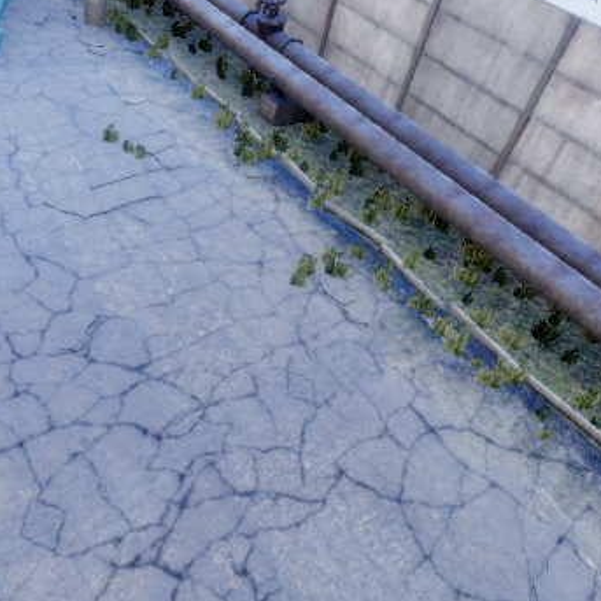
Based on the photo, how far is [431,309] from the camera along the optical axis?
8.45m

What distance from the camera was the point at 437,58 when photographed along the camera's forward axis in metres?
11.6

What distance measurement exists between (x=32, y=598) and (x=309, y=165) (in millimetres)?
8024

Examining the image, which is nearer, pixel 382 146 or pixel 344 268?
pixel 344 268

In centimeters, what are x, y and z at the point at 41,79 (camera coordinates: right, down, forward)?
(-520, -446, 1091)

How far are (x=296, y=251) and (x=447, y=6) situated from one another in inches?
252

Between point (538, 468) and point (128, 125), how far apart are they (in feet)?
29.2

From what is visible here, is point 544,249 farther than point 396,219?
No

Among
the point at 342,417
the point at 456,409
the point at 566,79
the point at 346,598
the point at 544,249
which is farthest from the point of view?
the point at 566,79

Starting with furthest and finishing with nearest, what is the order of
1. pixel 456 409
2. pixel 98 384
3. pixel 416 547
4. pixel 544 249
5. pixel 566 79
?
1. pixel 566 79
2. pixel 544 249
3. pixel 456 409
4. pixel 98 384
5. pixel 416 547

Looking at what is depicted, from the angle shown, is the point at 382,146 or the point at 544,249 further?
the point at 382,146

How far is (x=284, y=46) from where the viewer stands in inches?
475

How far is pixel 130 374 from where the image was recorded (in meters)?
6.66

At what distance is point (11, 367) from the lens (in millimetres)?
6360

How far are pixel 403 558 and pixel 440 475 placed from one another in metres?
1.12

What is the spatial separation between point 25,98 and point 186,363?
6.80 meters

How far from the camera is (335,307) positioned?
826 cm

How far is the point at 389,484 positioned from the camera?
646 centimetres

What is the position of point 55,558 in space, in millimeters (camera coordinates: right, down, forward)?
(-2159, 2237, 5175)

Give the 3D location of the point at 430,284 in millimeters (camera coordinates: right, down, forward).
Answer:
(2123, -299, 9164)

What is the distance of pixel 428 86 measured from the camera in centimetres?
1197

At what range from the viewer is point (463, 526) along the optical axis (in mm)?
6317

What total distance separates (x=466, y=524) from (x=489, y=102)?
822 centimetres
